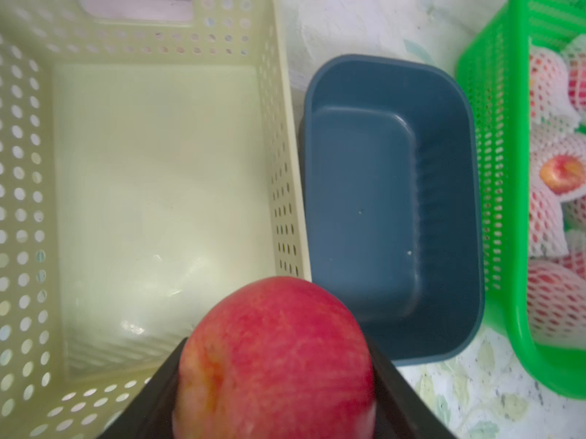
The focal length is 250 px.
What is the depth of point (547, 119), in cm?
23.7
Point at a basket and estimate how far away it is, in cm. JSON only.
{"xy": [570, 363], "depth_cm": 20.8}
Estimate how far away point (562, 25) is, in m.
0.286
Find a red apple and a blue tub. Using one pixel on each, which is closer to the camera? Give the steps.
Red apple: pixel (277, 372), depth ~ 6.5 cm
Blue tub: pixel (389, 150), depth ~ 28.1 cm
Comparison: 6.5 < 28.1
Answer: red apple
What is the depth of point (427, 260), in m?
0.266
